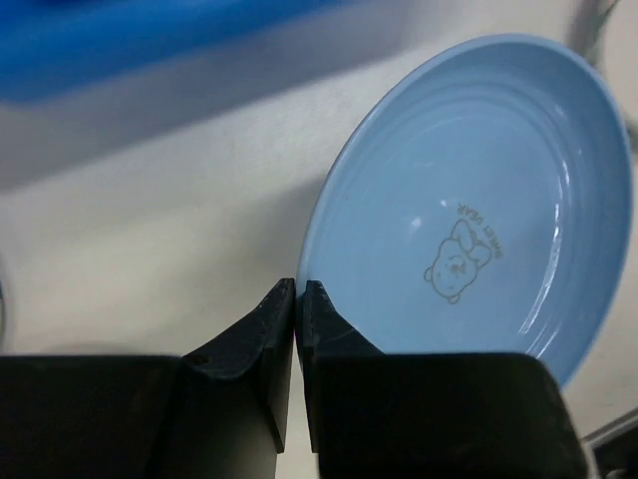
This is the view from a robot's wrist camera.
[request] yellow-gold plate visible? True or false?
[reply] False
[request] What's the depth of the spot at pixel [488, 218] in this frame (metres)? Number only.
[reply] 0.195
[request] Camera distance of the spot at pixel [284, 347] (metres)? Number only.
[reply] 0.100
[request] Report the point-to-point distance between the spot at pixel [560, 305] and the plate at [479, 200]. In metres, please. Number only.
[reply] 0.090
